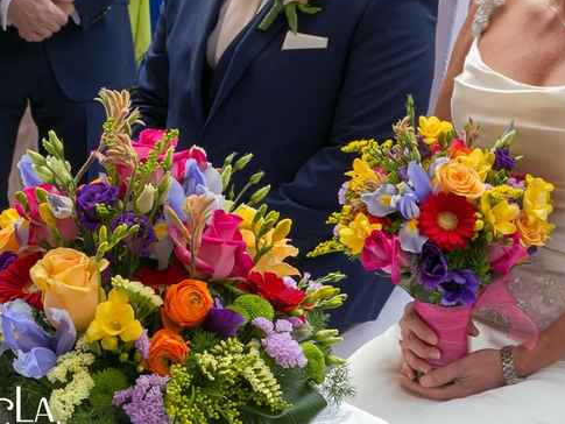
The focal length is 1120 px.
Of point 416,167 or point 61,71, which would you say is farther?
point 61,71

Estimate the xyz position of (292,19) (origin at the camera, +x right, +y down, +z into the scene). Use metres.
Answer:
(0.02, -0.43, 2.51)

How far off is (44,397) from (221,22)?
1.59 m

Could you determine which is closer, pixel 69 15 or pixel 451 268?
pixel 451 268

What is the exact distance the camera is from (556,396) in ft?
6.62

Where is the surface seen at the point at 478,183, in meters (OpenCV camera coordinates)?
(0.31, -0.05, 1.78)

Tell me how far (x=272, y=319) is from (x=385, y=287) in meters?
1.23

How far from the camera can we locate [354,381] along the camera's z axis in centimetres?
219

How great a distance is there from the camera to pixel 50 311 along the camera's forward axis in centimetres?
129

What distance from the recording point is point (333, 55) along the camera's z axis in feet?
8.27

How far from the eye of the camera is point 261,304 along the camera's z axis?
136cm

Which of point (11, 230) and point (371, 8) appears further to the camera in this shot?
point (371, 8)

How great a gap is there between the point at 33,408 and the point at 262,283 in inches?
12.3

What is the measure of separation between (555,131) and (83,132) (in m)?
1.86

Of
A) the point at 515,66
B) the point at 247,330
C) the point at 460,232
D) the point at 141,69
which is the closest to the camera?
the point at 247,330

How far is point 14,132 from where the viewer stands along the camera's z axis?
353 centimetres

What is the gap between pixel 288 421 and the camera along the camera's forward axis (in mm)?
1341

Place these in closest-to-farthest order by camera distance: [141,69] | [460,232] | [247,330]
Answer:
[247,330] < [460,232] < [141,69]

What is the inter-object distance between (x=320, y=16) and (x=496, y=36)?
414mm

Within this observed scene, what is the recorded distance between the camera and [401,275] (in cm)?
192

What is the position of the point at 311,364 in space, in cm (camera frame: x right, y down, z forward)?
(4, 19, 139)

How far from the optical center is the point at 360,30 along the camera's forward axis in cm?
250

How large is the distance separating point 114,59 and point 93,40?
97mm
